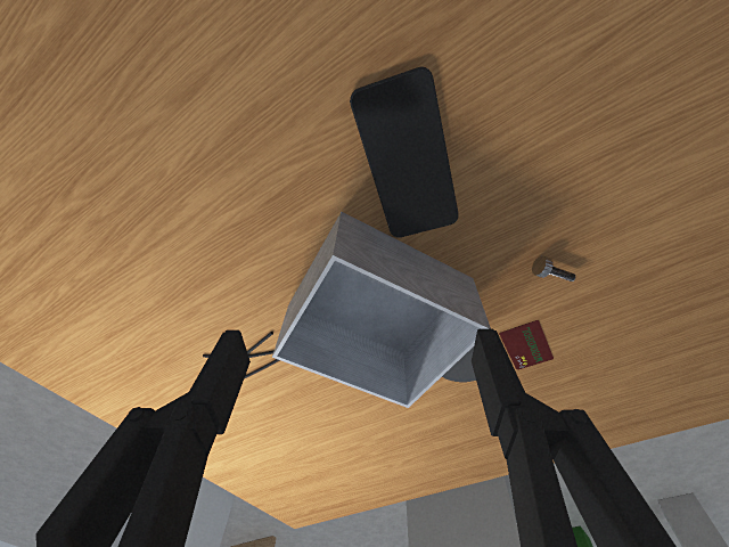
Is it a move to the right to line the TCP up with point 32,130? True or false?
False.
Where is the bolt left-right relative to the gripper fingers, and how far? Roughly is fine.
0.20 m to the right.
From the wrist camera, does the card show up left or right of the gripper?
Right.
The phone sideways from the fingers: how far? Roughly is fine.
0.04 m to the right.
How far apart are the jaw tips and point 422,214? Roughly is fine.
0.26 m.
